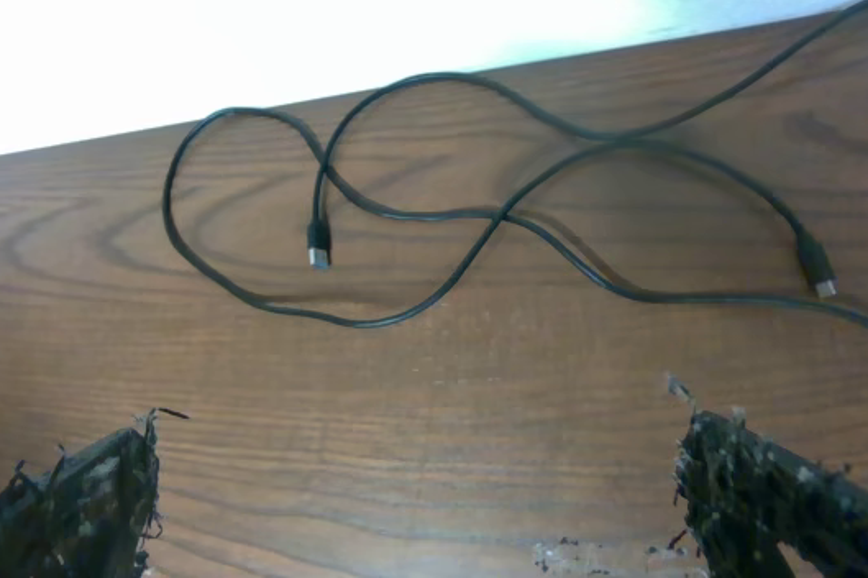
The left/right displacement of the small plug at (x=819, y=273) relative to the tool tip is twenty-one centimetres to the right.
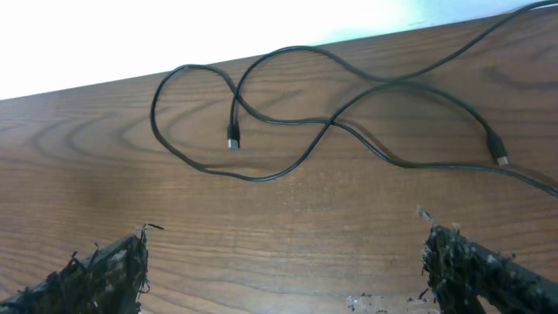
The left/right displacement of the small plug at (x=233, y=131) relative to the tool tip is six centimetres to the left.
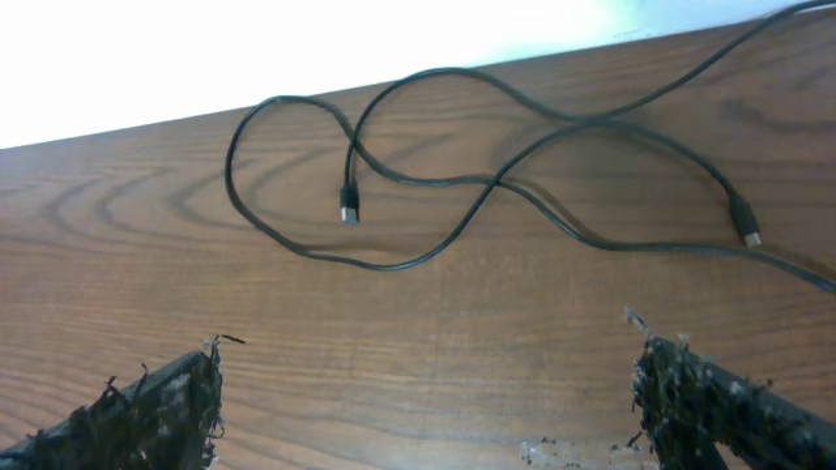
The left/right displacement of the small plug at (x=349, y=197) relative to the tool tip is six centimetres to the left.
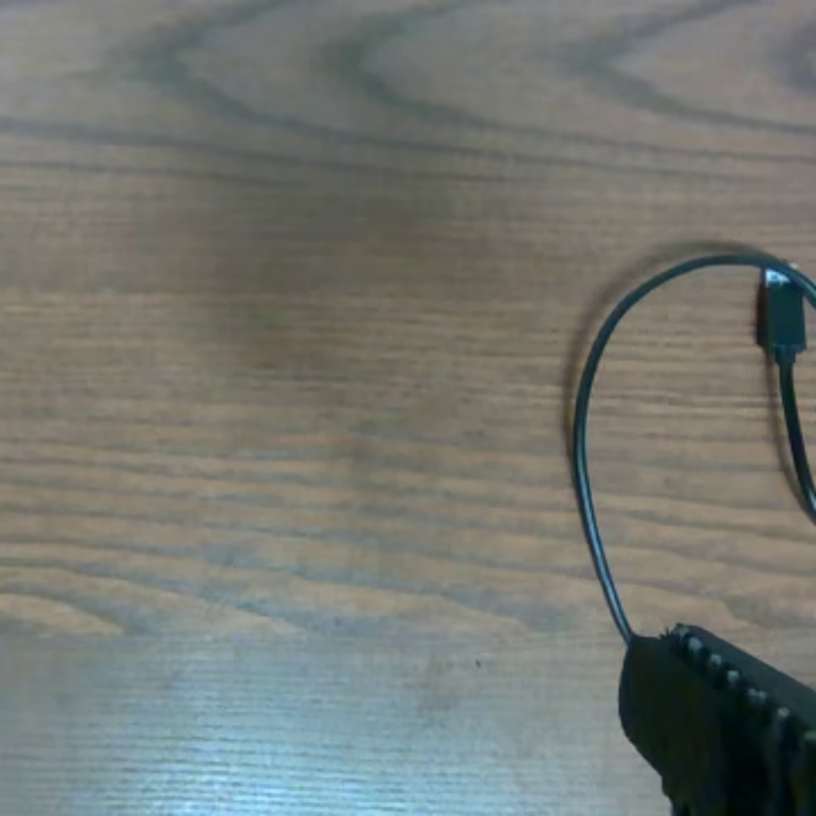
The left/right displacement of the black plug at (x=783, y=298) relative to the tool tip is twenty centimetres to the right.
